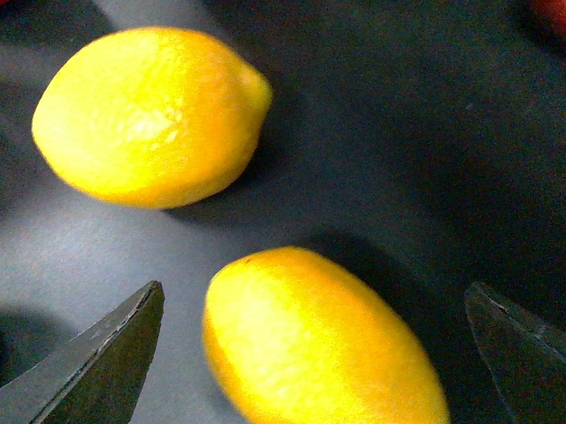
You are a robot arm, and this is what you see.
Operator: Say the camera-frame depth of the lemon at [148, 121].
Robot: 10.7 centimetres
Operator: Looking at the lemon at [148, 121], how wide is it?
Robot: 7.0 centimetres
